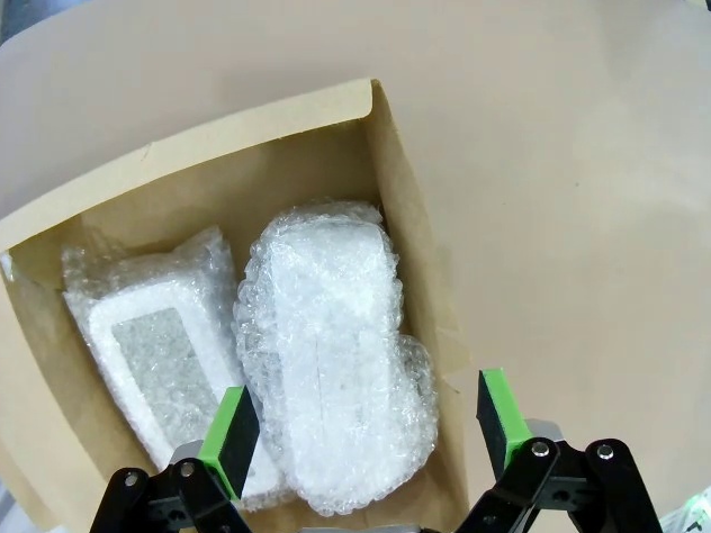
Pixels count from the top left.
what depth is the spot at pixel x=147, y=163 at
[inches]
5.2in.
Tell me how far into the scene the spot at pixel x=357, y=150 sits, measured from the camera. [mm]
Roughly 221mm from the viewpoint.
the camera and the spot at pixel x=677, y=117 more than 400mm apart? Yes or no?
No.
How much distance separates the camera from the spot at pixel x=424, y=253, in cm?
About 16.0cm.
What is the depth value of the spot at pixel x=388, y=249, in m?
About 0.166m.
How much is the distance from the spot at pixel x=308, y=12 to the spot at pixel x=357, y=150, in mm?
86mm or so.
